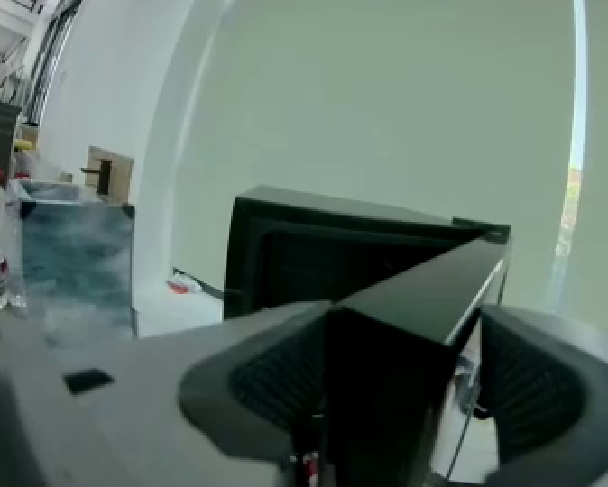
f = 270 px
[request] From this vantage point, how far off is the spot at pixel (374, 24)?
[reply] 84.8 cm
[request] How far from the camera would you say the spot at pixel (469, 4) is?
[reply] 63.8 cm
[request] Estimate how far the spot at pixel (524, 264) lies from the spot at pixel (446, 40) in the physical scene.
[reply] 89.6 cm
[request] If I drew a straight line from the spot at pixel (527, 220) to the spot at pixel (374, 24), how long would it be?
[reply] 99.1 cm
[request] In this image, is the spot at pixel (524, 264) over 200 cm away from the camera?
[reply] no
